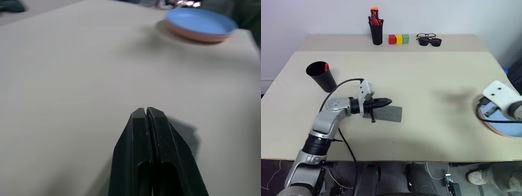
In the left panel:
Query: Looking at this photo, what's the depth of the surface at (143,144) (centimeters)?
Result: I'd say 6.3 centimeters.
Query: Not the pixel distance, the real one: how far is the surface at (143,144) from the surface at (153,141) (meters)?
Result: My estimate is 0.006 meters.
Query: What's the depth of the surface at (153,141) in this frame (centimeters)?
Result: Approximately 6.7 centimeters.
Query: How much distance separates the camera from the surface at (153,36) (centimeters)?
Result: Depth: 40.1 centimeters.
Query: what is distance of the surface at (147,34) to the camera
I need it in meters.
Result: 0.404 meters from the camera.
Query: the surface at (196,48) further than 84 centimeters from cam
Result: nope
